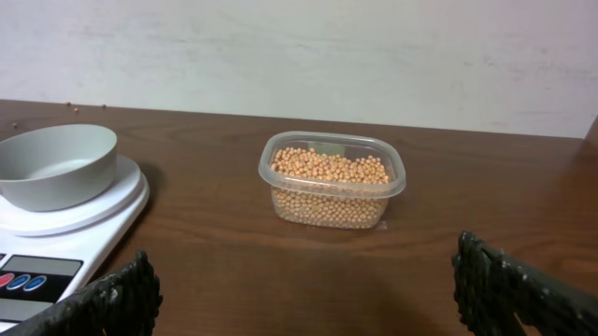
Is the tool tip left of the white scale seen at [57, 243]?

no

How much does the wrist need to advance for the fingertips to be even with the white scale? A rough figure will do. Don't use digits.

six inches

